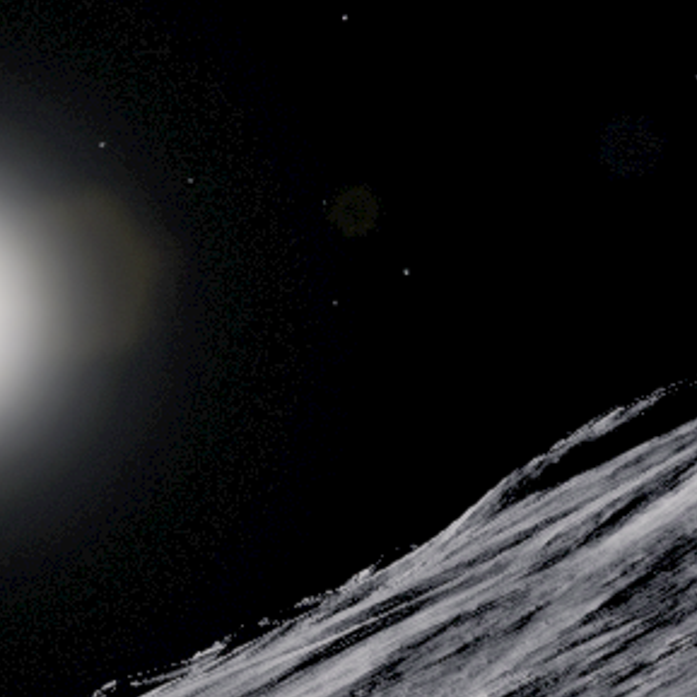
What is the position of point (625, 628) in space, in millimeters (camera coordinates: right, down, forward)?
(8607, 8159, 24513)

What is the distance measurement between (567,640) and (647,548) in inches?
356

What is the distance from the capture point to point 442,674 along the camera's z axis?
1220 inches

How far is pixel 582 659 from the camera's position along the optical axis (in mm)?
23172

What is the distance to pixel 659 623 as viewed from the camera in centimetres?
2291

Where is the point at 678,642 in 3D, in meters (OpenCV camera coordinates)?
(8.33, 7.04, 19.89)

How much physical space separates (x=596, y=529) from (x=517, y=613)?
1985 cm

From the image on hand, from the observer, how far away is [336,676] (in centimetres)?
4327

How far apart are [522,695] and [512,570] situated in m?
33.7

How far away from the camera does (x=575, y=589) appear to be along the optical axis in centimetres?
3397

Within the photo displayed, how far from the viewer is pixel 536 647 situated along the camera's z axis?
1091 inches

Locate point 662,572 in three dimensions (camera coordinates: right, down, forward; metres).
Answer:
(11.66, 7.91, 28.95)

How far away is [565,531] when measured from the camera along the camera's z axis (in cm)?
5854

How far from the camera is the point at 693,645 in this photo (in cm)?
1898

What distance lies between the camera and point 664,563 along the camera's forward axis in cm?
3013

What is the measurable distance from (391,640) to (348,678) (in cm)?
698
